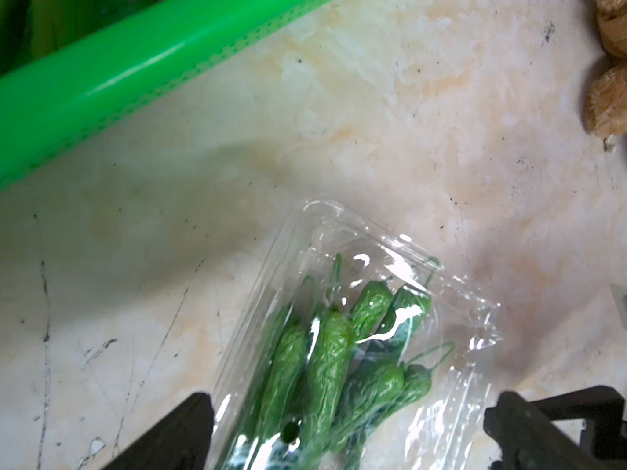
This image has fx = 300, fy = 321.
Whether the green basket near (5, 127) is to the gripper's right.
No
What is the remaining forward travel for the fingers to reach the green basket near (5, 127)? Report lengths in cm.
0.7 cm
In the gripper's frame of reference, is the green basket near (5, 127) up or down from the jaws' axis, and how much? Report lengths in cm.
Up 7.9 cm
